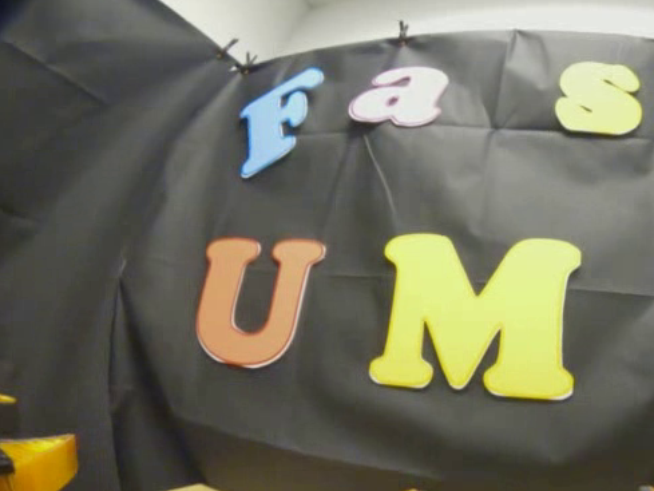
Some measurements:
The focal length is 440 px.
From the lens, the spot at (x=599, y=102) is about 30.3 inches away.
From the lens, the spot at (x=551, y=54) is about 34.3 inches away.
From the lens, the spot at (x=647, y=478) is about 17.7 inches away.
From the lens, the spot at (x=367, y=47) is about 42.1 inches away.
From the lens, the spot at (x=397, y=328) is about 28.6 inches away.
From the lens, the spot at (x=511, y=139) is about 31.9 inches away.
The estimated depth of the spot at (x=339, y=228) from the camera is 33.4 inches.
